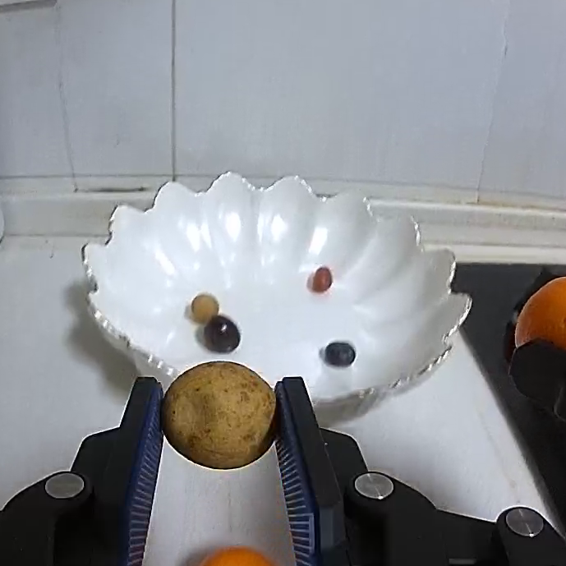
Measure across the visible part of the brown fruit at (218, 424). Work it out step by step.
True span ≈ 2.5 cm
Endpoints: (218, 361), (218, 470)
Span in pixels = 470 - 361 = 109 px
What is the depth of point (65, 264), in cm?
47.8
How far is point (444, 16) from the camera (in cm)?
41.2
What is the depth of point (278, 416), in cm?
11.3
